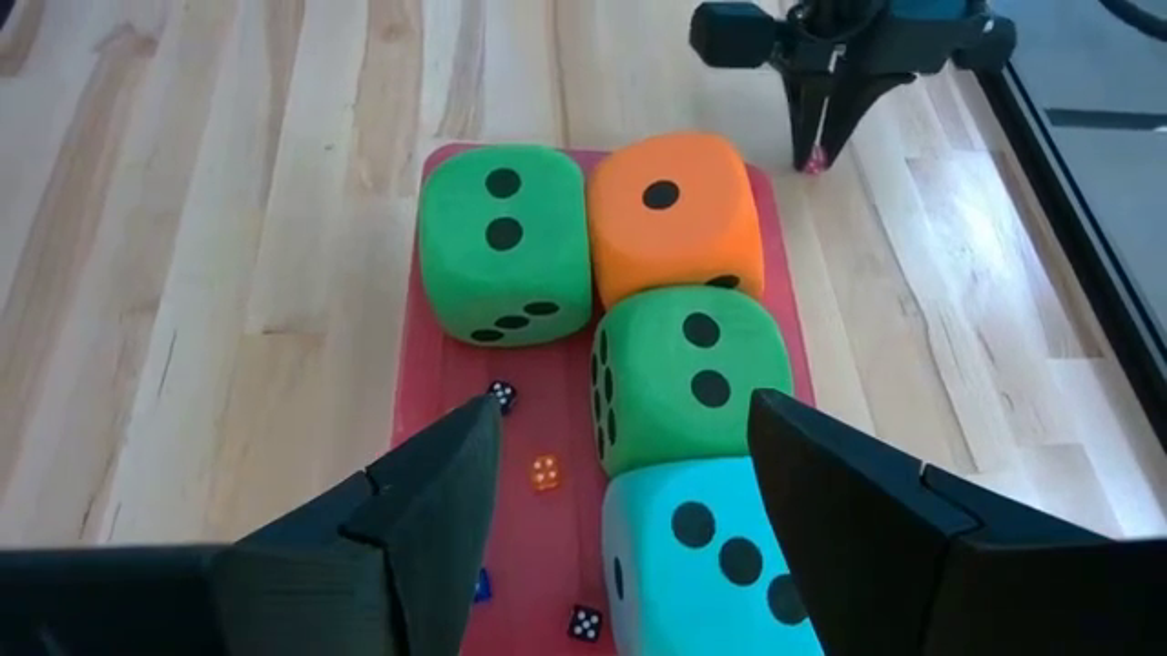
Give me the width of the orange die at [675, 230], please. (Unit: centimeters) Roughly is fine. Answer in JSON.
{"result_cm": 8}
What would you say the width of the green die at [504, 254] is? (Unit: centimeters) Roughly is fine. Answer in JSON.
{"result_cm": 8}
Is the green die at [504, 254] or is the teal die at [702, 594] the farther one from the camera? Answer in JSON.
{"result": "green die"}
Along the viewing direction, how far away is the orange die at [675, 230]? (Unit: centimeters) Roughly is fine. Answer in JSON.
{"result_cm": 27}
